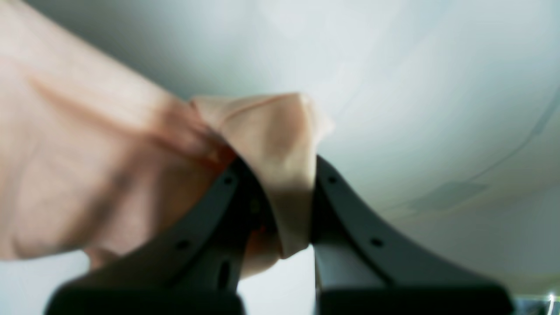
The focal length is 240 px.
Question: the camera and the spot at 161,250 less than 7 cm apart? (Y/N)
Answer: Y.

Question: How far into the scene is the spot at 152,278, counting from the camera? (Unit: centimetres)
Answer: 5 cm.

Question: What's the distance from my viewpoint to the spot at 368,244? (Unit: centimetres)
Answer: 6 cm.

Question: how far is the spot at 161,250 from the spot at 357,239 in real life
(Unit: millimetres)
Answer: 47 mm.

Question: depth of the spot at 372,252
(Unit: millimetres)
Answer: 54 mm.

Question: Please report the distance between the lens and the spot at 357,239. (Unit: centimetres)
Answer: 6 cm.

